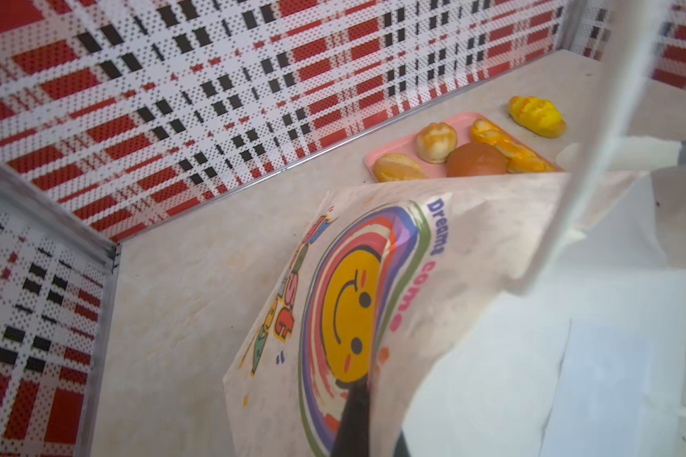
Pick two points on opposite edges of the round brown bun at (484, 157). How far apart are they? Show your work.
Actual size ≈ 9.3 cm
Edges: (447, 160), (505, 156)
Size in the image = √((505 − 447)² + (160 − 156)²) = 58 px
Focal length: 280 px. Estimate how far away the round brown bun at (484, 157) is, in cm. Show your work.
Distance from the camera = focal length × actual size ÷ size in the image = 280 × 9.3 ÷ 58 = 44.9 cm
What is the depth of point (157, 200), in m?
0.567
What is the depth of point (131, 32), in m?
0.401
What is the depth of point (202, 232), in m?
0.524
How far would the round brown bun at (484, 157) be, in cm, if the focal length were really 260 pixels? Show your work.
Distance from the camera = focal length × actual size ÷ size in the image = 260 × 9.3 ÷ 58 = 41.7 cm
